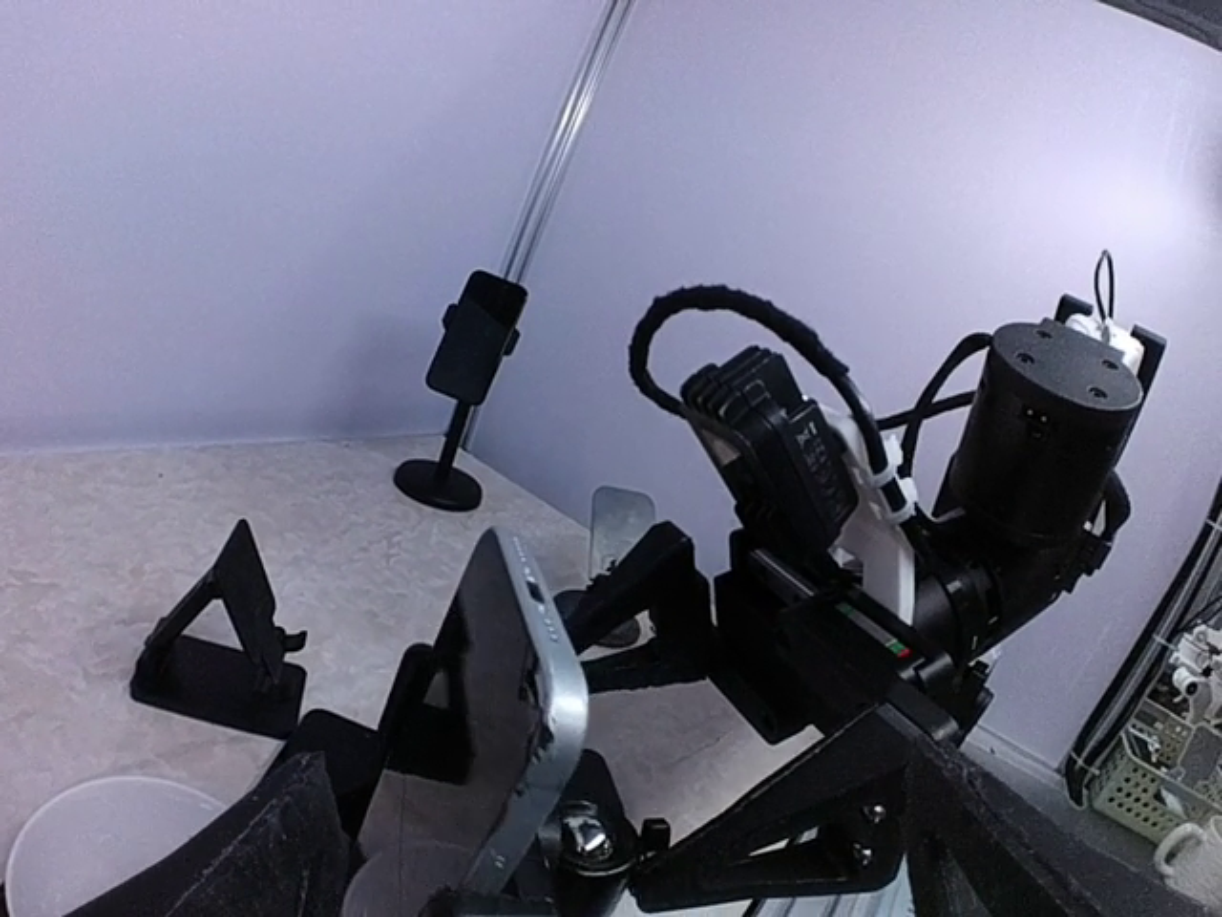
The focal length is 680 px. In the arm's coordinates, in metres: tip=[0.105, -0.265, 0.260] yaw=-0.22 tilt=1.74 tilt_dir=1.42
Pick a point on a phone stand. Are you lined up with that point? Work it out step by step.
Phone stand: at (243, 688)
Where the gripper would land if lowered straight down: below the picture
Offset right in the picture ≈ -0.167 m
Offset up in the picture ≈ 0.250 m
Picture right, in the arm's axes = (cos(yaw), sin(yaw)) = (cos(-0.22), sin(-0.22)) = (0.976, -0.218)
Picture up, in the arm's axes = (-sin(yaw), cos(yaw)) = (0.218, 0.976)
Move = offset right · picture right + offset up · picture up = -0.167 · (0.976, -0.218) + 0.250 · (0.218, 0.976) = (-0.108, 0.280) m
Target = tip + move = (0.105, -0.265) + (-0.108, 0.280) = (-0.003, 0.015) m
Length of the move = √((-0.108)² + 0.280²) = 0.300 m
Lined up (within 0.02 m)? 0.300 ≥ 0.02, so no
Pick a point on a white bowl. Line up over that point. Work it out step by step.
White bowl: at (107, 826)
Where the gripper would land if lowered straight down: below the picture
Offset right in the picture ≈ -0.157 m
Offset up in the picture ≈ 0.076 m
Picture right, in the arm's axes = (cos(yaw), sin(yaw)) = (cos(-0.22), sin(-0.22)) = (0.976, -0.218)
Picture up, in the arm's axes = (-sin(yaw), cos(yaw)) = (0.218, 0.976)
Move = offset right · picture right + offset up · picture up = -0.157 · (0.976, -0.218) + 0.076 · (0.218, 0.976) = (-0.137, 0.108) m
Target = tip + move = (0.105, -0.265) + (-0.137, 0.108) = (-0.032, -0.157) m
Length of the move = √((-0.137)² + 0.108²) = 0.174 m
Already lined up (within 0.02 m)? 0.174 ≥ 0.02, so no
